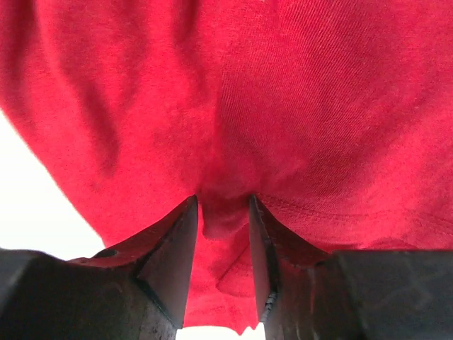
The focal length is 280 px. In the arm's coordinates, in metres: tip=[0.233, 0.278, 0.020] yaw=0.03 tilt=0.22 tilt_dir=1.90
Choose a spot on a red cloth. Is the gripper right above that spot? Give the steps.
Red cloth: at (312, 105)
Where the gripper would land: (222, 203)
Error right in the picture ≈ 0.038 m
Error up in the picture ≈ 0.059 m
Picture right, in the arm's axes = (cos(yaw), sin(yaw)) = (cos(0.03), sin(0.03)) = (1.000, 0.030)
Picture up, in the arm's axes = (-sin(yaw), cos(yaw)) = (-0.030, 1.000)
Move = error right · picture right + error up · picture up = 0.038 · (1.000, 0.030) + 0.059 · (-0.030, 1.000) = (0.036, 0.060) m
Goal = tip + move = (0.233, 0.278) + (0.036, 0.060) = (0.269, 0.338) m
Distance to move = √(0.036² + 0.060²) = 0.070 m
Lined up (within 0.02 m)? 0.070 ≥ 0.02, so no
